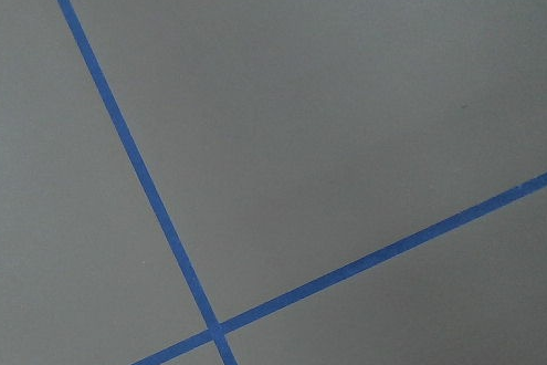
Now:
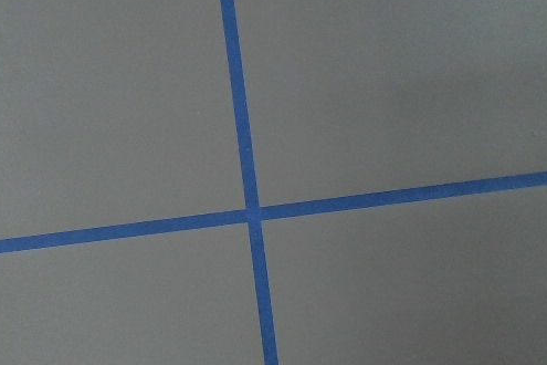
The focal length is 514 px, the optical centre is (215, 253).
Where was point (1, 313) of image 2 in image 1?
out of view
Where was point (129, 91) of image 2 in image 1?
[80, 261]
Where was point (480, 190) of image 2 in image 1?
[400, 251]
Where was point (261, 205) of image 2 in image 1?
[219, 321]
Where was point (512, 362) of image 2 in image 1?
out of view
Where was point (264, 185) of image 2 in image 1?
[216, 304]
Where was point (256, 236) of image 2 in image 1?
[224, 349]
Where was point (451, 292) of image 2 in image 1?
[406, 346]
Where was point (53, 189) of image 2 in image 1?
[42, 363]
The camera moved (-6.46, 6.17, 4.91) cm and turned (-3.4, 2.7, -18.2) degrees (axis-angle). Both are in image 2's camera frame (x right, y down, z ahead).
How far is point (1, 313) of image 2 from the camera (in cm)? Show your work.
In image 1: out of view, so can't triangulate
Depth by eye ~ 38.7 cm
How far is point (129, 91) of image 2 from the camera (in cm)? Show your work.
In image 1: (80, 261)
Lens distortion: small
Corrected for the turn = (80, 261) rotated by (3.4, -2.7, 18.2) degrees = (63, 184)
Parallax in y = 184 - 91 = 93 px
Pixels from centre = 184 - 253 = -69 px
Depth = (focal length * move down - pixels from centre * move ahead) / parallax = (514 * 6.17 - (-69) * 4.91) / 93 = (3171.38 - (-338.79)) / 93 = 3510.17 / 93 = 37.7 cm
